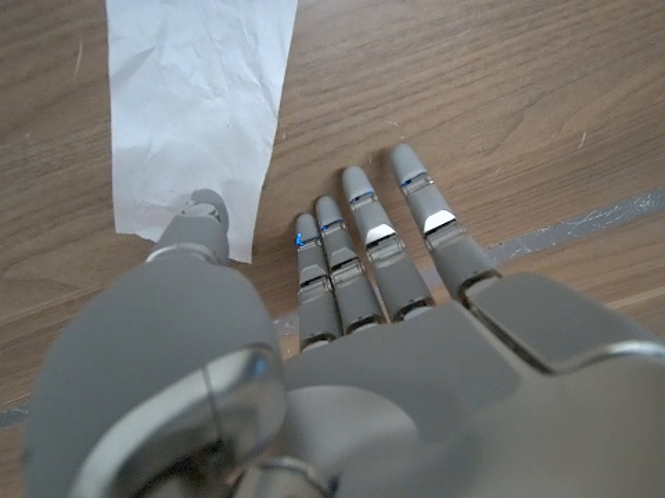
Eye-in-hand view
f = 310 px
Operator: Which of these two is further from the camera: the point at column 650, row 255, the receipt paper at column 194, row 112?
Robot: The point at column 650, row 255.
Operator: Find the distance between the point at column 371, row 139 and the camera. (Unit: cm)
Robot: 17.7 centimetres.
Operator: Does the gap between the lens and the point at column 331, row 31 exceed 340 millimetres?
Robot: No.
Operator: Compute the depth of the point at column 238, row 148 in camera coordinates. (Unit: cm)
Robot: 16.7 centimetres.
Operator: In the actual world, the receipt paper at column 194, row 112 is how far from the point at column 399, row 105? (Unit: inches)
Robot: 4.2 inches.
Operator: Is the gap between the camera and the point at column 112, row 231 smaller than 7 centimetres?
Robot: No.
